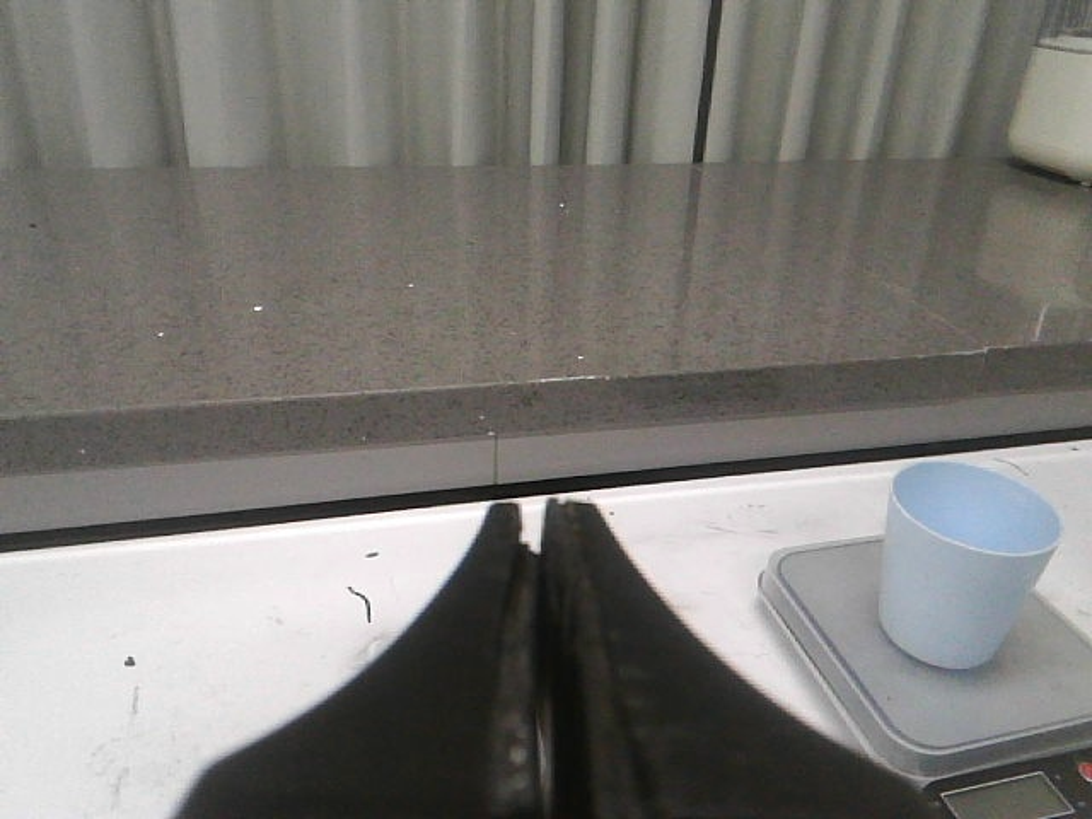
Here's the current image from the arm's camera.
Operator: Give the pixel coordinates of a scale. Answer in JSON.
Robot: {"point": [853, 657]}
